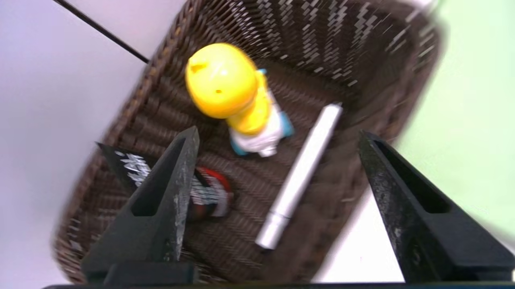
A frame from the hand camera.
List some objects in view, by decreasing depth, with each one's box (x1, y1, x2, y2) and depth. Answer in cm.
- white marker: [255, 104, 342, 249], 26.0 cm
- light green object: [397, 0, 515, 250], 22.6 cm
- black red package: [98, 143, 234, 221], 21.7 cm
- brown woven basket: [55, 0, 439, 283], 20.4 cm
- yellow toy figure: [185, 43, 293, 157], 17.0 cm

